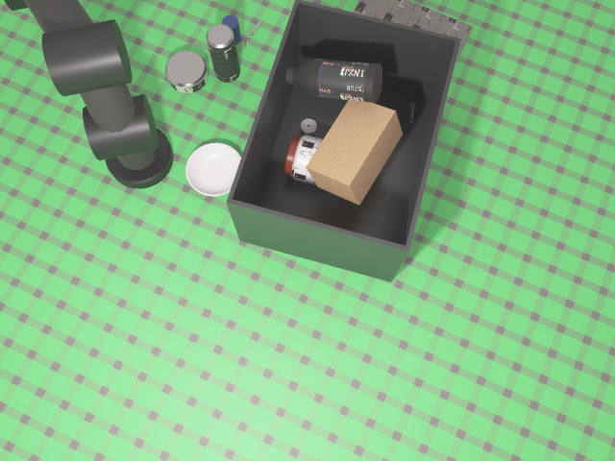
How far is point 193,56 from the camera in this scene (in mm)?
1293

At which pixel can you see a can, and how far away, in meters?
(223, 53), 1.207 meters

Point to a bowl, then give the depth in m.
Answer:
[212, 169], 1.251 m

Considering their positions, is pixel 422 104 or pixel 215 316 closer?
pixel 215 316

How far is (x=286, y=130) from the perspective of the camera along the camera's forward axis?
1.279 metres

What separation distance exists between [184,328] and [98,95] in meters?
0.441

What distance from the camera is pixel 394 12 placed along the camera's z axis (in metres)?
1.353

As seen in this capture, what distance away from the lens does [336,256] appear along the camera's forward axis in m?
1.125

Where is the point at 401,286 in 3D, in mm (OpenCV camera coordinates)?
(177, 106, 1186)

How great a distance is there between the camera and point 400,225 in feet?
4.000

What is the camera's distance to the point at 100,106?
1.019m

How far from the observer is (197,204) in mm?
1234

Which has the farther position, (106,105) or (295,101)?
(295,101)

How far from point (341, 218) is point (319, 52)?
332 mm

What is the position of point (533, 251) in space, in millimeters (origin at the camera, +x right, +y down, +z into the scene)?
(436, 40, 1208)

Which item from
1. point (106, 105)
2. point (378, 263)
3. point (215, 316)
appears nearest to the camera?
point (106, 105)

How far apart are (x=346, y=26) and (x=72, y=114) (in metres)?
0.589

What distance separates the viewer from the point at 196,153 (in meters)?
1.238

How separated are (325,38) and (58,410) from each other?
2.751 ft
